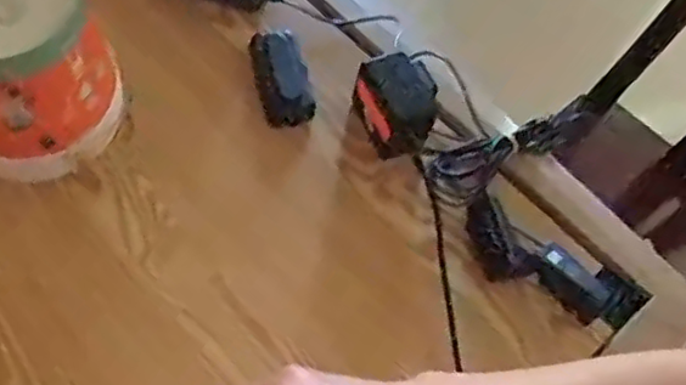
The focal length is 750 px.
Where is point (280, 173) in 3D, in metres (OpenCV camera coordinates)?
(-0.063, -0.019, 0.735)

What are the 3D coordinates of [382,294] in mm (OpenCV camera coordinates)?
(33, 90, 683)

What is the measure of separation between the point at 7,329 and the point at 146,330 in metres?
0.118

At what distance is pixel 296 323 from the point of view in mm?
664

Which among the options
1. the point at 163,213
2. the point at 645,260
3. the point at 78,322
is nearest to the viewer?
the point at 78,322

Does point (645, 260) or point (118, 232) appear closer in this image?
point (118, 232)

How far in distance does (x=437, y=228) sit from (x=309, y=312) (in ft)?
0.484

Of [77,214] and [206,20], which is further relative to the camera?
[206,20]

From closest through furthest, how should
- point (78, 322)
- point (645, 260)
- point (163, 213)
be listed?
1. point (78, 322)
2. point (163, 213)
3. point (645, 260)

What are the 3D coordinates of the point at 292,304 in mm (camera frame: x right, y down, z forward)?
(-46, 99, 672)

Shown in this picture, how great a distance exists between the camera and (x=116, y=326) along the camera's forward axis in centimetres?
63.6

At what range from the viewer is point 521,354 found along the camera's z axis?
69.8 centimetres

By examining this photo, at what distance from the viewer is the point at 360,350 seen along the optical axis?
0.656 meters

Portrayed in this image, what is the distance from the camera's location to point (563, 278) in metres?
0.711

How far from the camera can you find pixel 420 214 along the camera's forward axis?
726 millimetres

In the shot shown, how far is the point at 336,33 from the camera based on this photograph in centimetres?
80.1

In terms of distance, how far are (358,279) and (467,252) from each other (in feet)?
0.362

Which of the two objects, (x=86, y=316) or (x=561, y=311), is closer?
(x=86, y=316)

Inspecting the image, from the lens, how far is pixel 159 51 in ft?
2.591

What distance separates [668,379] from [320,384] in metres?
0.197

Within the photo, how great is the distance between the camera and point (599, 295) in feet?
2.334

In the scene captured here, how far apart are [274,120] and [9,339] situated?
12.77 inches

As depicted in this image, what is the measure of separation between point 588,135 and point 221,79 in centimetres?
76.0
